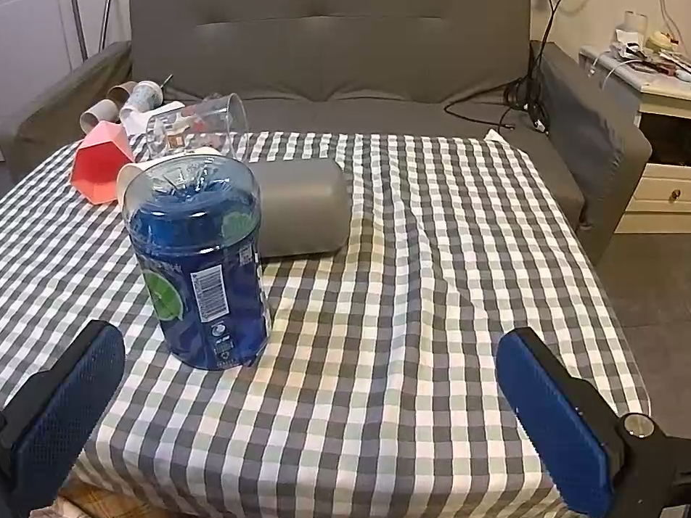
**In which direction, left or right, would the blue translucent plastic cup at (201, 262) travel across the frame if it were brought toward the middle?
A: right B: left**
A

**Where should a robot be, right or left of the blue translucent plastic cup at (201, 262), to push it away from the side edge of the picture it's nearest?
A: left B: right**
A

